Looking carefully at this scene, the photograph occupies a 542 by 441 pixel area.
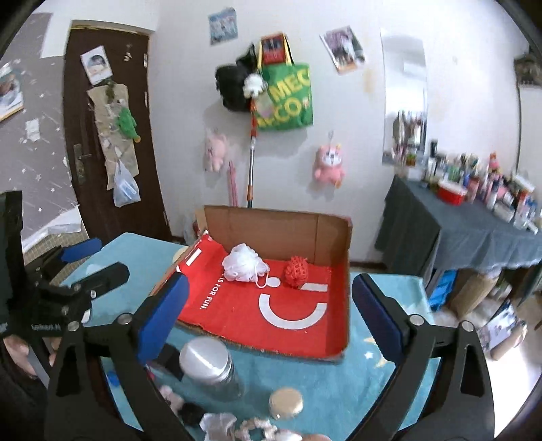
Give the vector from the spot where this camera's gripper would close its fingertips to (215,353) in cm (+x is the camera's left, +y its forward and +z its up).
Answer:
(5.9, 5.6, -11.2)

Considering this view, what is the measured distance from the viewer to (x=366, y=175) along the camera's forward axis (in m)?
1.196

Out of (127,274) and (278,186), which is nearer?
(127,274)

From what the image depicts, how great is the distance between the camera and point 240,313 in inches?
14.69

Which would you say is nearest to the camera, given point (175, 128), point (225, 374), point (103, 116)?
point (225, 374)

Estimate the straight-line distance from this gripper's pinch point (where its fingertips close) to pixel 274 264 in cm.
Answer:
38.8

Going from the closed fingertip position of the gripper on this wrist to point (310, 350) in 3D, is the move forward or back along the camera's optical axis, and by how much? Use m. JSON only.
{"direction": "forward", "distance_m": 0.164}

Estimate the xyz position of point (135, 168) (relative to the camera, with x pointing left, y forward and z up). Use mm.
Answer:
(1037, 1357, 376)

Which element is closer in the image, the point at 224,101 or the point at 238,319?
the point at 238,319

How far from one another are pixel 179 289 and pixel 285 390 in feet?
0.641

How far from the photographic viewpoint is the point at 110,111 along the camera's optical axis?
39.46 inches

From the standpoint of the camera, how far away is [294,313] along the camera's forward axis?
0.372 m

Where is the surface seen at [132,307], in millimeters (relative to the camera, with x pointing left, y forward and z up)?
(308, 367, -207)

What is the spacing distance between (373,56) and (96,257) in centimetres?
165.0

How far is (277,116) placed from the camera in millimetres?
1020

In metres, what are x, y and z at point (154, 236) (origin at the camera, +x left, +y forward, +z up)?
(1.033, 1.683, -0.181)

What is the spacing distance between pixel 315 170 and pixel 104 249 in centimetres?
120.1

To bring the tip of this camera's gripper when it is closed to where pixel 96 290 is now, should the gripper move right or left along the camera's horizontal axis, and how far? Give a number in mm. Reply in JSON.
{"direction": "left", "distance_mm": 132}

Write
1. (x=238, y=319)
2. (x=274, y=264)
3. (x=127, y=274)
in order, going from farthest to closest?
(x=274, y=264), (x=238, y=319), (x=127, y=274)

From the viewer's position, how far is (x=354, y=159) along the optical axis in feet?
3.850

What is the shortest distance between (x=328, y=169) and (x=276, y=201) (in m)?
0.445

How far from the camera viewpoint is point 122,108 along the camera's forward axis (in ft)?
3.588

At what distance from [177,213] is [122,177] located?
27.07 inches

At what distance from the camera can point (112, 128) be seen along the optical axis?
1059 millimetres

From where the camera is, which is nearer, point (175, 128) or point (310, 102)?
point (310, 102)

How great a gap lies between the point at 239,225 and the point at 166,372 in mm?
365

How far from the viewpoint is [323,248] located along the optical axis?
0.469m
